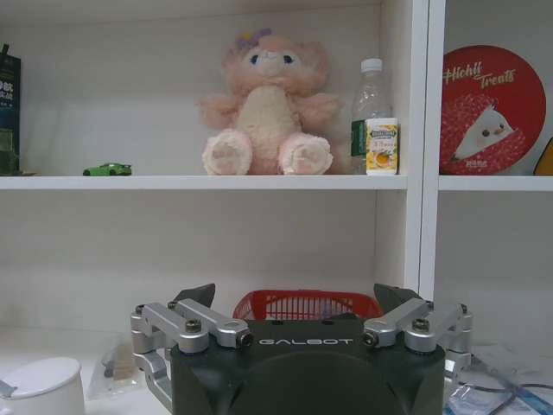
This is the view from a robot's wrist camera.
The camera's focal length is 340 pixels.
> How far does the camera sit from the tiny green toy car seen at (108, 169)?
Around 574mm.
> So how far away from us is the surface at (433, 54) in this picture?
Around 414mm.
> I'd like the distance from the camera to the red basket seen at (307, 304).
Around 692mm.
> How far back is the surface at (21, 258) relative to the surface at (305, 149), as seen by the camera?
Around 303mm.
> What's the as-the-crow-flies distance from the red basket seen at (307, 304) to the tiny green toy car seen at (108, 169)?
Around 450mm.
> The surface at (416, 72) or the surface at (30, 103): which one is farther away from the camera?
The surface at (30, 103).
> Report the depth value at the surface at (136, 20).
Around 689mm.
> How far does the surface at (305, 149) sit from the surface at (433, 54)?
Around 195mm.
